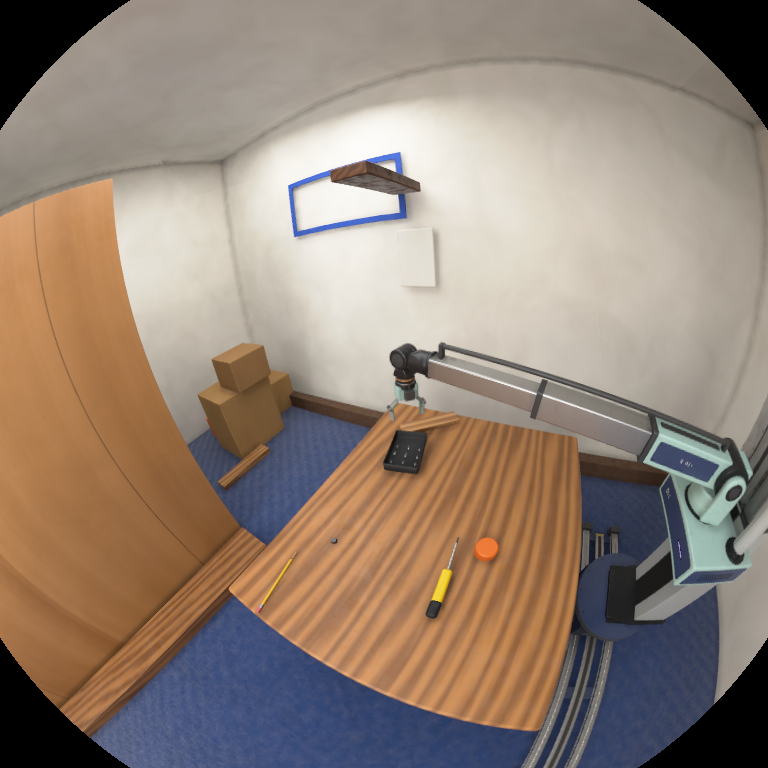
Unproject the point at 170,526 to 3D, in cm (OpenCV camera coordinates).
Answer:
(-105.3, 70.3, 95.4)

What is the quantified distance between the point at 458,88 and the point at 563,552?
2180 millimetres

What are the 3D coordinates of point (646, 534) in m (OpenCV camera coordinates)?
(1.596, 0.915, 0.959)

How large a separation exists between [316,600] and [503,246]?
5.673 feet

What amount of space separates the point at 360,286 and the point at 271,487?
5.046 ft

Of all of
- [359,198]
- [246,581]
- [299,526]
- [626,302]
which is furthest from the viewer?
[359,198]

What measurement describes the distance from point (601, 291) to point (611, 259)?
193 millimetres

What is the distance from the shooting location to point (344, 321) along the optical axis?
2.06 m

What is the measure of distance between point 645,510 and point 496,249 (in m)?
1.92

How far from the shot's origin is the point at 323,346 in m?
2.29

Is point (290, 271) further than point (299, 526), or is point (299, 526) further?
point (290, 271)

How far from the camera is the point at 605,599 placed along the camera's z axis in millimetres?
628

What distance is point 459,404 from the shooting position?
6.312ft

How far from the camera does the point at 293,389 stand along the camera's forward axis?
109.44 inches

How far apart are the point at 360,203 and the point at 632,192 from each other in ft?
5.39

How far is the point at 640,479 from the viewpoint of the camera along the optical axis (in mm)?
1270

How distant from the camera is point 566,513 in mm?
692

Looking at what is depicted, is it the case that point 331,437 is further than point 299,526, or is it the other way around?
point 331,437

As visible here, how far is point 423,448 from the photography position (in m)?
1.02

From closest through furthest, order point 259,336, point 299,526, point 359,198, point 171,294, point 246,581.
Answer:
point 246,581, point 299,526, point 359,198, point 171,294, point 259,336

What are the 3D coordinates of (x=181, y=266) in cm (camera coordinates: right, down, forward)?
(-179.0, -103.9, 184.1)

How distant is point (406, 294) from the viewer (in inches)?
67.79
